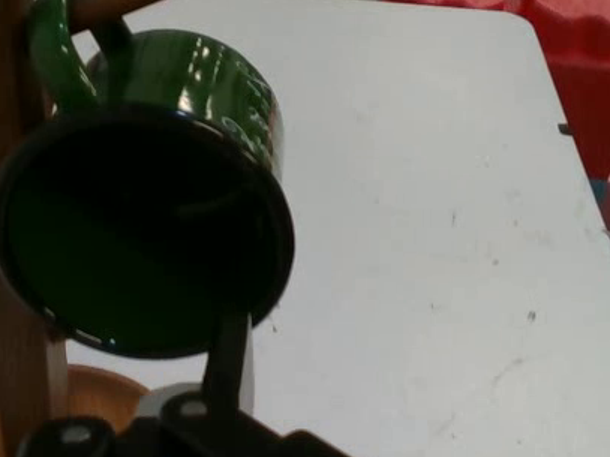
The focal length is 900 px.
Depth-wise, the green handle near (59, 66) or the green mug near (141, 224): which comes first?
The green handle, it seems.
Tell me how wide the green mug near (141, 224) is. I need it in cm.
Roughly 7.9 centimetres.
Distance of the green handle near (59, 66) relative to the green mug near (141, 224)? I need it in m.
That's roughly 0.093 metres.
